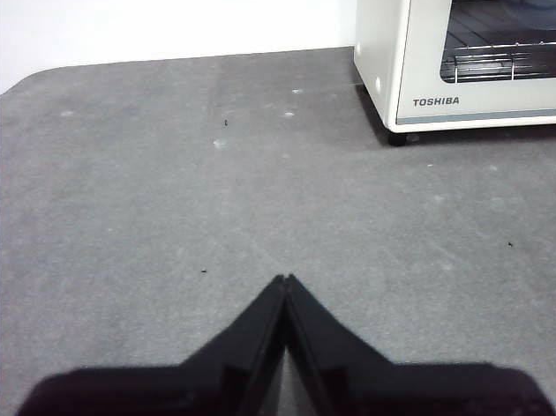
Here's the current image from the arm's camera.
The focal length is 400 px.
Input: camera to the point at <405, 378> distance pls
(Unit: centimeters)
Output: About 5.4 centimeters.
Input: Give me the depth of the point at <344, 188>. (Unit: centimeters)
Output: About 35.3 centimeters.
Input: Between the point at <375, 184> and the point at <389, 345>, what's closest to the camera?
Output: The point at <389, 345>.
Input: How far is the point at <205, 354> from where the picture was taken, in centimeters?
Output: About 8.3 centimeters.
